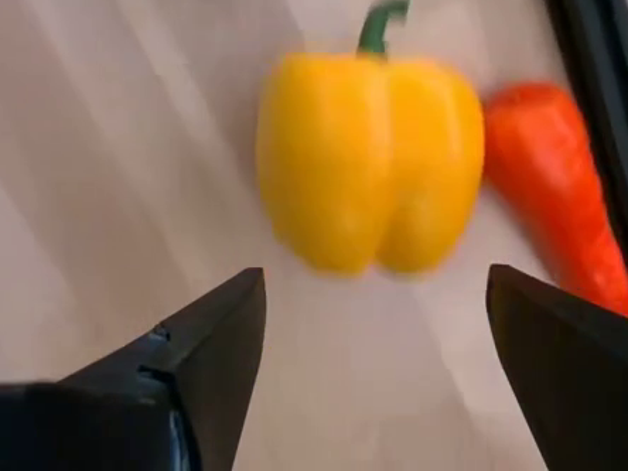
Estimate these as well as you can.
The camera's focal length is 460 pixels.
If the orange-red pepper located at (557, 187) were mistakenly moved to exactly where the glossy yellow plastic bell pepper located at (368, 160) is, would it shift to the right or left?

Left.

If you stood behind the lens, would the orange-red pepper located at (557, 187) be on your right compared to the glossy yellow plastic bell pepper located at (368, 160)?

Yes.

